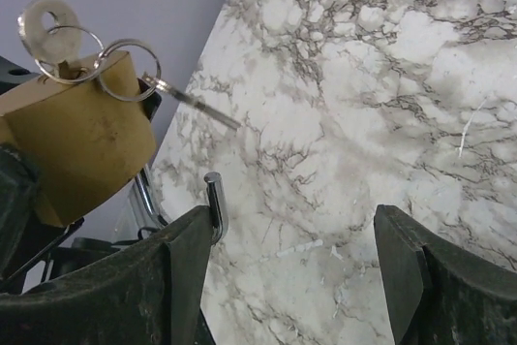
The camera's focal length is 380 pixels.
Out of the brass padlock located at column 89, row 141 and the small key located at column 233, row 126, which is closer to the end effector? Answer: the brass padlock
